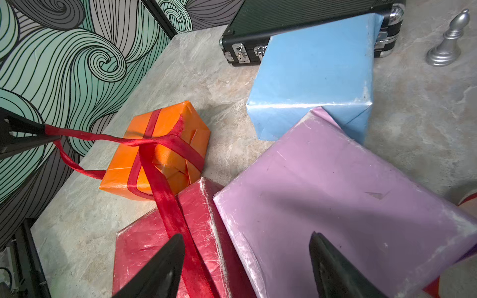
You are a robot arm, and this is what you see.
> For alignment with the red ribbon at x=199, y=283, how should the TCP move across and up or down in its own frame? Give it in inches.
It's 1.5 inches left and 2.8 inches down in the gripper's frame.
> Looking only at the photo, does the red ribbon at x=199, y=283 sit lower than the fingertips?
Yes.
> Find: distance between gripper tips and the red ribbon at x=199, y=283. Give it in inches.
3.2 inches from the fingertips.
